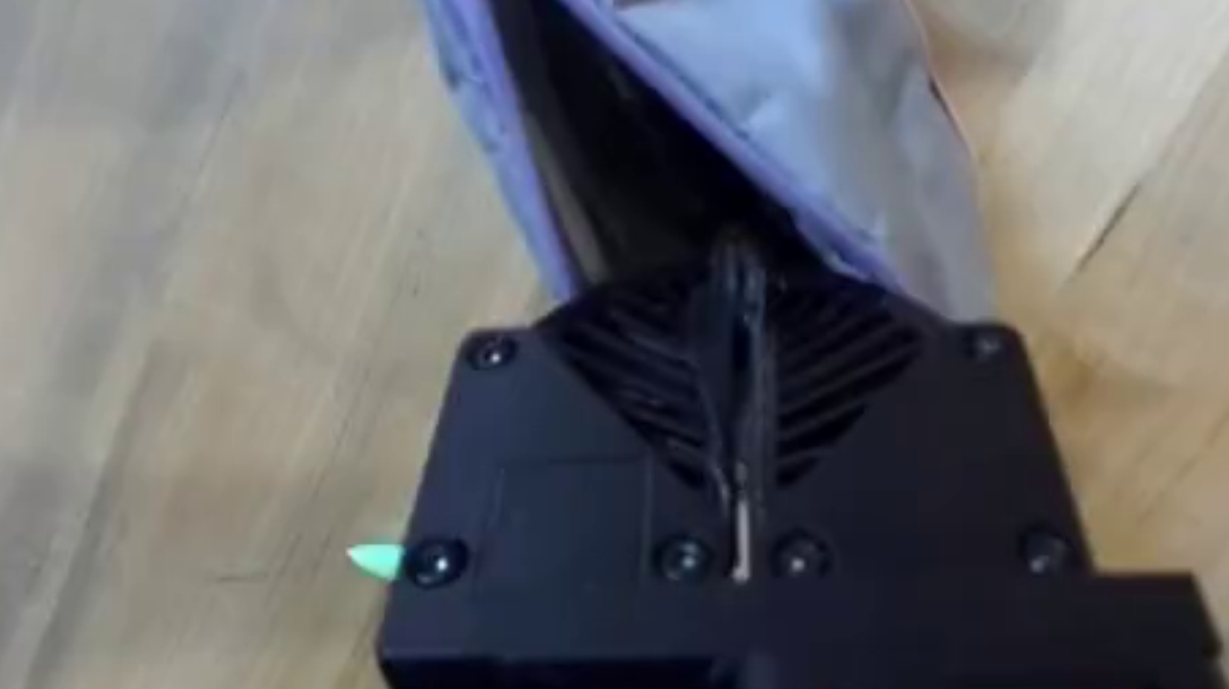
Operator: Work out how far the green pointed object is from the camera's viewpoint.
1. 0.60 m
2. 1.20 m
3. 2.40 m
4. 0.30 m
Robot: 4
